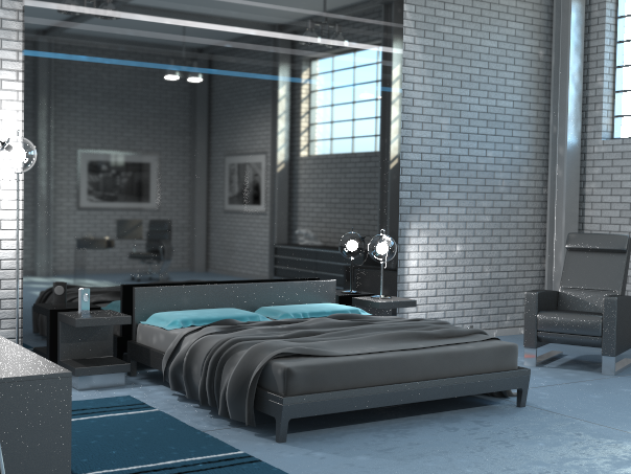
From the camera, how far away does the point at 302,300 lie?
7751mm

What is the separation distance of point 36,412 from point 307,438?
2118 millimetres

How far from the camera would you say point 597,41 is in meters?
9.43

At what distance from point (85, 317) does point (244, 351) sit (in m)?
1.44

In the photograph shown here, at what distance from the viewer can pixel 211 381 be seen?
564 cm

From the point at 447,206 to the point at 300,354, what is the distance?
384 centimetres

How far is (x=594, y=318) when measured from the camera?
739 centimetres

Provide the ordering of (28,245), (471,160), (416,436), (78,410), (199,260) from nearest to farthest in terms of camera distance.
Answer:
(416,436) < (78,410) < (28,245) < (199,260) < (471,160)

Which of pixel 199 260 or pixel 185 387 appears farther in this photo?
pixel 199 260

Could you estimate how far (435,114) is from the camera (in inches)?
348

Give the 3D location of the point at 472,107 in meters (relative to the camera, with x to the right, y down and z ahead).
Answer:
(1.54, -1.27, 9.09)

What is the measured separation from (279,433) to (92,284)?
2.43m

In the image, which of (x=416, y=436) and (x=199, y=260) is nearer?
(x=416, y=436)

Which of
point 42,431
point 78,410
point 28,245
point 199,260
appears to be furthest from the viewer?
point 199,260

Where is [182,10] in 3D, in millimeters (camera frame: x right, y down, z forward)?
(-1035, -1752, 7198)

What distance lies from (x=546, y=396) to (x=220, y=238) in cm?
280

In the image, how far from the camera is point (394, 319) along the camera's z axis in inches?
272

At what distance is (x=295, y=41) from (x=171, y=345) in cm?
294

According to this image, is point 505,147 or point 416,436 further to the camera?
point 505,147

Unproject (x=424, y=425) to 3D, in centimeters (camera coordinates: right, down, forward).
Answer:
(66, 113, 559)

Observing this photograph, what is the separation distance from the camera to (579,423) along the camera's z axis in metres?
5.72

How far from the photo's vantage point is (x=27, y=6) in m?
6.55

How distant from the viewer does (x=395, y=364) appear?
556 cm
